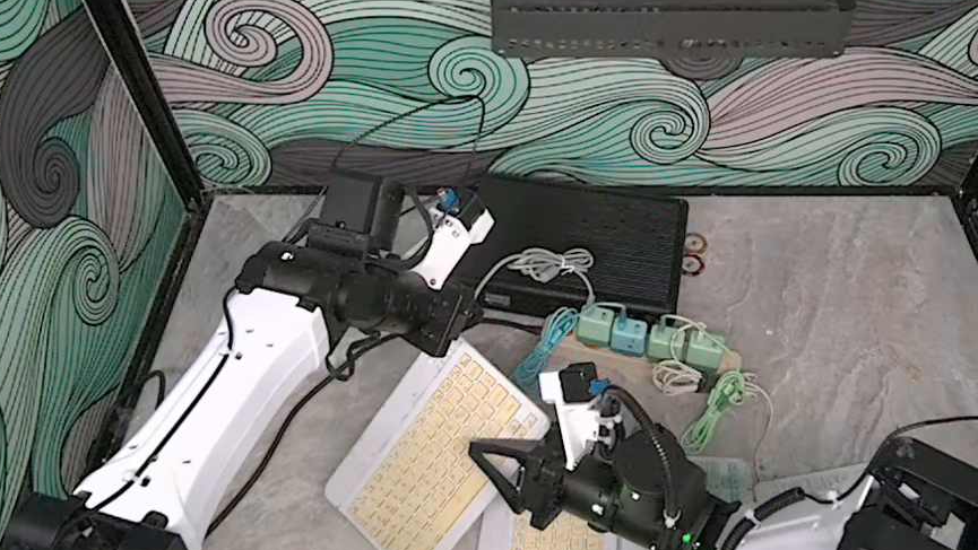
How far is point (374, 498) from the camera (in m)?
0.87
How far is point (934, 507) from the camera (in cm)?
54.0
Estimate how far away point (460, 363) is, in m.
0.82
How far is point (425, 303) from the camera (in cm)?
72.2
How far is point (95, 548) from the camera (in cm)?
46.5
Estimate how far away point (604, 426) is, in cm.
74.6
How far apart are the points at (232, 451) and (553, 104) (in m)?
0.78
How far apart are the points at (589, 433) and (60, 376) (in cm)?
63.7
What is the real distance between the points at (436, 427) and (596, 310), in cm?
25.2
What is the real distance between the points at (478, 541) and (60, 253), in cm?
58.6
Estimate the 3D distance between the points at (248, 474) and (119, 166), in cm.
45.1
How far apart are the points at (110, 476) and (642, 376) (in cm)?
65.2
